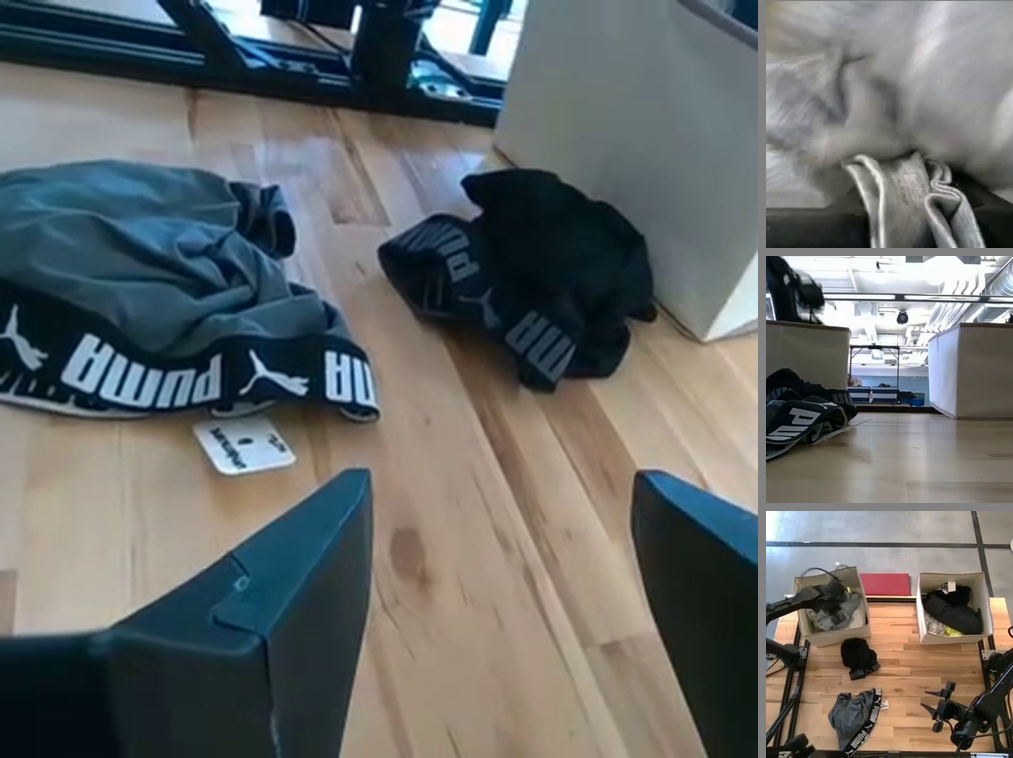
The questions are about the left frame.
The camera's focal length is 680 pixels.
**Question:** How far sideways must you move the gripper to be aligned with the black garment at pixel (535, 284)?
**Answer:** right by 4.3 centimetres

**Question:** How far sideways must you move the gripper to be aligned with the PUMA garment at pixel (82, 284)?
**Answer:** left by 18.3 centimetres

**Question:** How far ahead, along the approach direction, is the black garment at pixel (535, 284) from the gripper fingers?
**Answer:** approximately 33.7 centimetres

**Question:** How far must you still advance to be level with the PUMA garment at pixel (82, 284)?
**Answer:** approximately 21.6 centimetres

